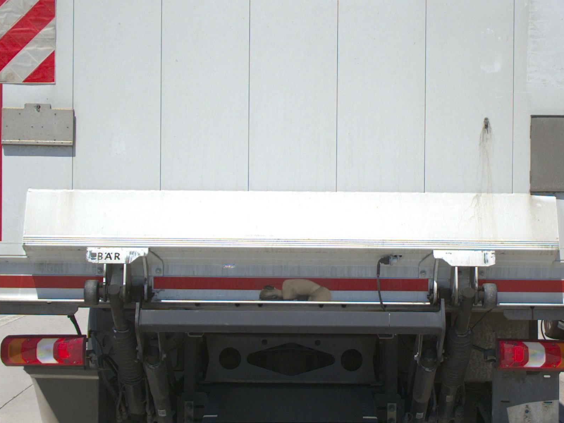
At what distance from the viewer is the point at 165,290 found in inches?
189

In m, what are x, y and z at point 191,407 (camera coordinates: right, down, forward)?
(-0.39, 0.84, 5.20)

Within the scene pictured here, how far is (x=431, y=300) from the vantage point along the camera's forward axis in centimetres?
477

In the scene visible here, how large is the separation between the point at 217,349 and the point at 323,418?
60 cm

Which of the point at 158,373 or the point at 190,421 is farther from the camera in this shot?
the point at 158,373

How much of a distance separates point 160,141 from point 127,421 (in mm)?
1234

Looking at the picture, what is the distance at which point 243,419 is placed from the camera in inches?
210

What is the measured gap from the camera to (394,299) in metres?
4.79

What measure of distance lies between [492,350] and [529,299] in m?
1.25

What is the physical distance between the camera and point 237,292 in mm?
4782

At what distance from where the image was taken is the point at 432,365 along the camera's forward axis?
7.07 meters

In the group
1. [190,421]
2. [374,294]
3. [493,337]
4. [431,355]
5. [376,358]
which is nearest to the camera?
[374,294]

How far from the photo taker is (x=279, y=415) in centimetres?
538

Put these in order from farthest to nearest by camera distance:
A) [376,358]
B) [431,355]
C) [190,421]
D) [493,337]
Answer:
[431,355] → [376,358] → [493,337] → [190,421]

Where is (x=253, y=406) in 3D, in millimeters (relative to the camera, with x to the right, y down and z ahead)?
(-126, 849, 5295)

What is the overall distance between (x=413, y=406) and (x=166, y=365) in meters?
2.17

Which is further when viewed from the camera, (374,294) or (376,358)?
(376,358)

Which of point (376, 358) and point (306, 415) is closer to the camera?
point (306, 415)

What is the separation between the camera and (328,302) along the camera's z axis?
482 centimetres

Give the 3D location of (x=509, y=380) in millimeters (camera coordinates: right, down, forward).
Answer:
(1108, 820, 5875)

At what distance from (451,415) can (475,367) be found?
0.87m

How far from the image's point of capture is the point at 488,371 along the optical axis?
5560 millimetres

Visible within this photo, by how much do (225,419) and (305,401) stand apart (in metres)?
0.36
